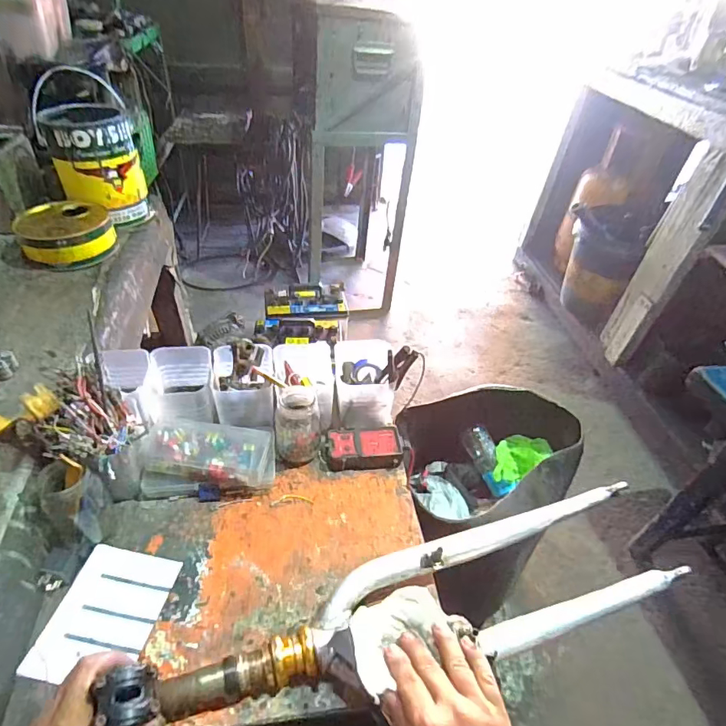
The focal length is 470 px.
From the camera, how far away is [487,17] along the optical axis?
2044 mm

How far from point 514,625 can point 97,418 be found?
55.1 cm

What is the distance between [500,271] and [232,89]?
147.3cm

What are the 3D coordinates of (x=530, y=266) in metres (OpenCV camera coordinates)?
(0.763, -0.435, 2.170)

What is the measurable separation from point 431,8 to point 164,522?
234.0 cm

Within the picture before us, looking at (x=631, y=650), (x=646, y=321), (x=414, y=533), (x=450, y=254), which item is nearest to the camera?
(x=414, y=533)

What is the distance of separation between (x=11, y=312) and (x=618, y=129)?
6.416ft

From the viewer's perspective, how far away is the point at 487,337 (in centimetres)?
177.1

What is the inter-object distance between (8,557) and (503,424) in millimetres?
840

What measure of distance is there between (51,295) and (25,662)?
0.590 m

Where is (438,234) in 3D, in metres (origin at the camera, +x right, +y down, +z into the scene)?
(0.365, -0.619, 2.324)

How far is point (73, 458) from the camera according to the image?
511 millimetres

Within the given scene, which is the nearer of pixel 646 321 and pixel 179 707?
pixel 179 707

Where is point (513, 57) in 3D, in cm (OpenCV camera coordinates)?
(64.0, -130.0, 207.4)

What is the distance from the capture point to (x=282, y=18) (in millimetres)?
1968

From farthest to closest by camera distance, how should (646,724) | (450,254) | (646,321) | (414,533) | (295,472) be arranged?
(450,254) > (646,321) > (646,724) > (295,472) > (414,533)

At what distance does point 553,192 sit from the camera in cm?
203.6

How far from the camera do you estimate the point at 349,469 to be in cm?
66.4

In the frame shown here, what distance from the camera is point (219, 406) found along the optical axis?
66.5 cm

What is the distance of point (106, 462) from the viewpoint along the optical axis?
52.7 centimetres

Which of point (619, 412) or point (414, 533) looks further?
point (619, 412)

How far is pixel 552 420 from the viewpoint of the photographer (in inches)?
36.77

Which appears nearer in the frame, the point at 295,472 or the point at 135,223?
the point at 295,472
